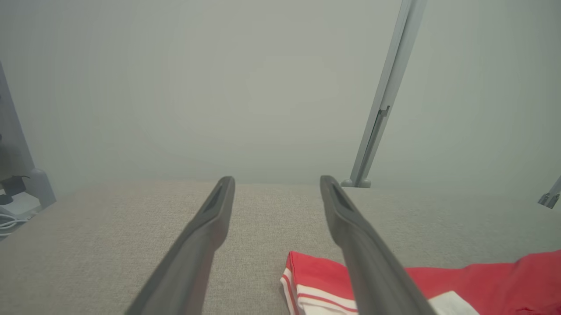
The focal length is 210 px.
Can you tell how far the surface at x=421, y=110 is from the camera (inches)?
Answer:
About 27.3 in from the camera.
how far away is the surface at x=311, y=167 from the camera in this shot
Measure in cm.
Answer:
Depth: 71.9 cm.
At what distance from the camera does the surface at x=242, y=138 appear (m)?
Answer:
0.633 m from the camera.
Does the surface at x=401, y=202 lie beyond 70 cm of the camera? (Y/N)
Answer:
N
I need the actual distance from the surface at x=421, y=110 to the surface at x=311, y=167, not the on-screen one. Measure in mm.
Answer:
Roughly 409 mm in a straight line.
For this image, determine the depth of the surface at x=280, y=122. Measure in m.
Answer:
I'd say 0.633 m.
